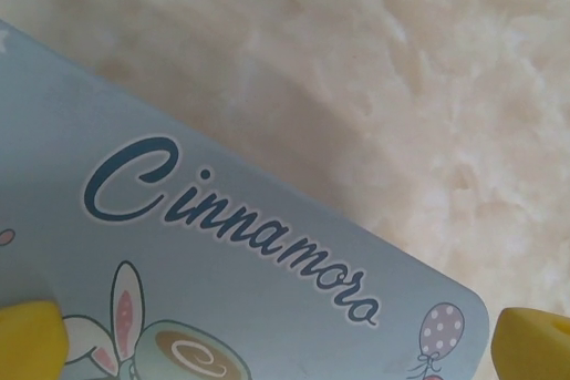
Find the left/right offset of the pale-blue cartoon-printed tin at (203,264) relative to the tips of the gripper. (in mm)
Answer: 19 millimeters left.
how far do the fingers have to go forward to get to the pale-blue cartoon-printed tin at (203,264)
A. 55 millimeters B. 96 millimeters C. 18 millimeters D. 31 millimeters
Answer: C
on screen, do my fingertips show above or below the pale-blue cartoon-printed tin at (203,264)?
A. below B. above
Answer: A
